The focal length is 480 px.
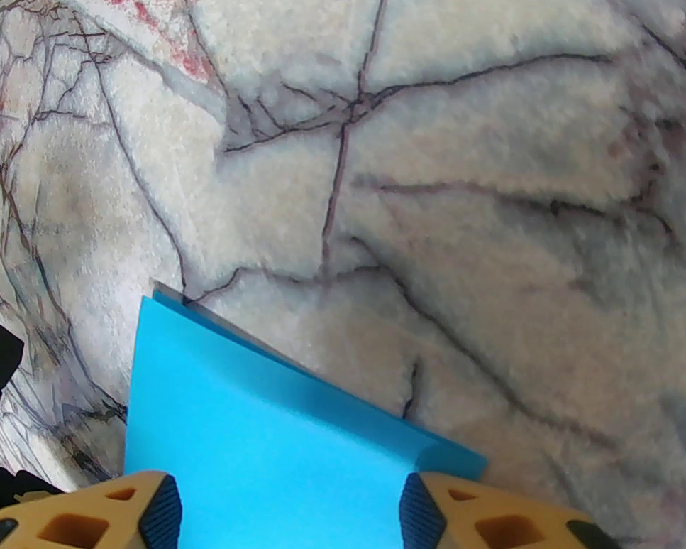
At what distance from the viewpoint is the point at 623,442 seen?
2.83 inches

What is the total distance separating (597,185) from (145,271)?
0.382 ft

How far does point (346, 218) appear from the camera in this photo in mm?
94

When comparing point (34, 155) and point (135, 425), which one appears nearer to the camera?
point (135, 425)

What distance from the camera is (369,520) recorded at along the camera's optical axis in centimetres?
10.0

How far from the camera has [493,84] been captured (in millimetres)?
75

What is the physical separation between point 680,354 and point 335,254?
2.80 inches

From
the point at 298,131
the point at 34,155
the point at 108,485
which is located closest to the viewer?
the point at 108,485

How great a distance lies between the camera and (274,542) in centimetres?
11.6

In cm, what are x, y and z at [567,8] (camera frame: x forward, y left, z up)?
(6.5, -4.0, 4.5)

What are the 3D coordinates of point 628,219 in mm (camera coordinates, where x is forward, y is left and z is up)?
(68, -48, 8)

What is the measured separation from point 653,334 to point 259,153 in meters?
0.088

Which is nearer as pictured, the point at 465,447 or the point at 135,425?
the point at 465,447

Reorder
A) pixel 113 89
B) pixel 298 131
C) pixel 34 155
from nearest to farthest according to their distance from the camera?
pixel 298 131 < pixel 113 89 < pixel 34 155

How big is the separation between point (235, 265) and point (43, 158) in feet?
0.358

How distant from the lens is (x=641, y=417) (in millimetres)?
70

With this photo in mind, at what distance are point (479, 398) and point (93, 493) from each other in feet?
0.243

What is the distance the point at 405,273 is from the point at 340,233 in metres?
0.016

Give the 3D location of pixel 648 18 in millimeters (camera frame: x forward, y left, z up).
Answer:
(58, -54, 42)

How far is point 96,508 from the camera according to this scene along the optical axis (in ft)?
0.220

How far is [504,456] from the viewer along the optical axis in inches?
3.34

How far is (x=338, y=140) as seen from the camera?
0.303ft

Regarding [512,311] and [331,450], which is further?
[331,450]
